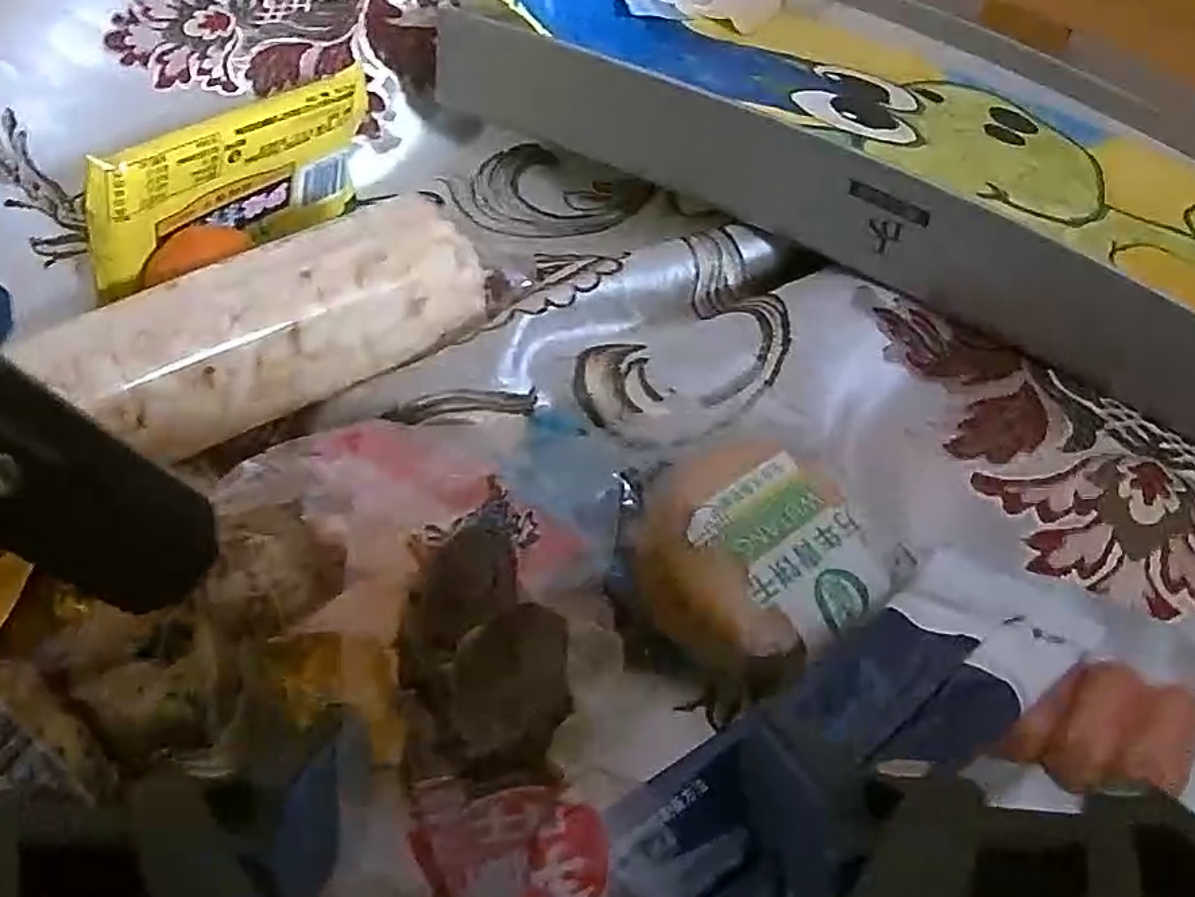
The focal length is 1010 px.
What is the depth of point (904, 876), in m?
0.074
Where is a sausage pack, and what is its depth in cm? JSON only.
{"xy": [1112, 716], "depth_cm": 18.1}
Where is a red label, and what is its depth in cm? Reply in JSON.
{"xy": [511, 858], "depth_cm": 13.3}
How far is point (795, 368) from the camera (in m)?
0.249
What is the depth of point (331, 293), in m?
0.232
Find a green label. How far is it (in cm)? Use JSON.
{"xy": [761, 561], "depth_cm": 19.9}
